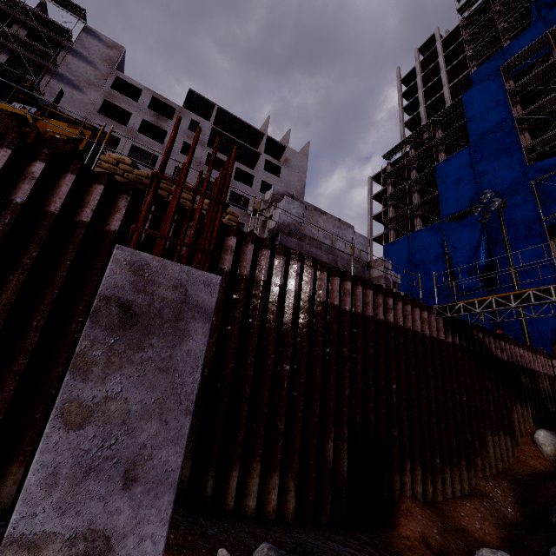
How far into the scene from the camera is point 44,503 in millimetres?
1106

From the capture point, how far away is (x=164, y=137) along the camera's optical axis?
35.5 metres

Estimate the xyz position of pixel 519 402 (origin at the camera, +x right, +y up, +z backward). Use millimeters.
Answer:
(10887, -5630, -12555)

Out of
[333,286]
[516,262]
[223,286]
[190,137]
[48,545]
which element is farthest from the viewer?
[190,137]

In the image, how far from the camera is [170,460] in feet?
4.47

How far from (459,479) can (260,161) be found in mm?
40512

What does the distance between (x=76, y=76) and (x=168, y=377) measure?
41.9m

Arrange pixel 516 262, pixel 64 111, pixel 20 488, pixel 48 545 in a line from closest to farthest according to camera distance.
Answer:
pixel 48 545 → pixel 20 488 → pixel 516 262 → pixel 64 111

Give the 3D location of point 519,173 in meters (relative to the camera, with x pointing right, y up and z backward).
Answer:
(22.40, 9.69, -25.73)

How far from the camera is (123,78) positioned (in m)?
32.8

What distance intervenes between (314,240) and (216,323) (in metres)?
4.80

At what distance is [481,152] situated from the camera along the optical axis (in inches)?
1163

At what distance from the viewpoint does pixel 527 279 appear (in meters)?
22.9

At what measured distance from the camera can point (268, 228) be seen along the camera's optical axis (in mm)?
9305

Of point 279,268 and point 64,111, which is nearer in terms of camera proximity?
point 279,268

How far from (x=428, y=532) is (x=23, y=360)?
9339 mm

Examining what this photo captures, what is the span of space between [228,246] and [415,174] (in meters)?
40.5

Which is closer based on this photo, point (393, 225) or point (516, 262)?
point (516, 262)

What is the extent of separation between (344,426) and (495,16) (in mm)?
57364

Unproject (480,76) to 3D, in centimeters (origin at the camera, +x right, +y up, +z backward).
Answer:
(2702, 2679, -3703)

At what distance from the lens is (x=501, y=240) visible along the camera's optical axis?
2539cm

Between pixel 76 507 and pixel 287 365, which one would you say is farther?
pixel 287 365

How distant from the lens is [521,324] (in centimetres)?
1736
